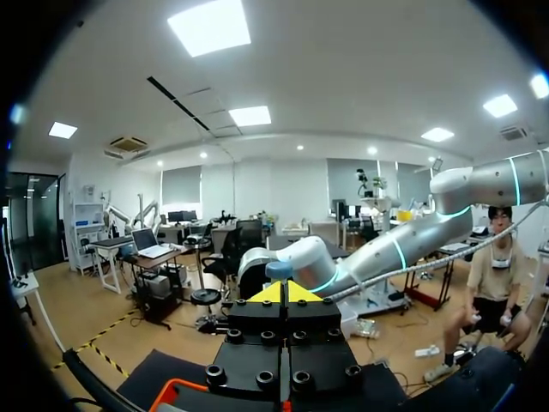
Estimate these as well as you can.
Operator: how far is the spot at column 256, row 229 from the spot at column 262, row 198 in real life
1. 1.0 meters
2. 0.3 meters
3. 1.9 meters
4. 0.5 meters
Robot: 3
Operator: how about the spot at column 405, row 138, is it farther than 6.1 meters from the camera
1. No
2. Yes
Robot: 1
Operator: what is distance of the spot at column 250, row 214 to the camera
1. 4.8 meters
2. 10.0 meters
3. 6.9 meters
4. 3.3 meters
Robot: 1
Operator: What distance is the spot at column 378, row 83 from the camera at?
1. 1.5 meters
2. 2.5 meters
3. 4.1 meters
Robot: 1
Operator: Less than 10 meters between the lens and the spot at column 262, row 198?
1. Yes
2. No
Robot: 1
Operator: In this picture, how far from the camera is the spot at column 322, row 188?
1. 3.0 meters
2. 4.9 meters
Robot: 2
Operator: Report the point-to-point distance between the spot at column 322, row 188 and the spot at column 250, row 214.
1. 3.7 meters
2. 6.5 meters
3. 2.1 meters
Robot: 3
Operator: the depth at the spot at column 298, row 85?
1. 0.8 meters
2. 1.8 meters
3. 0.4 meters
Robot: 2
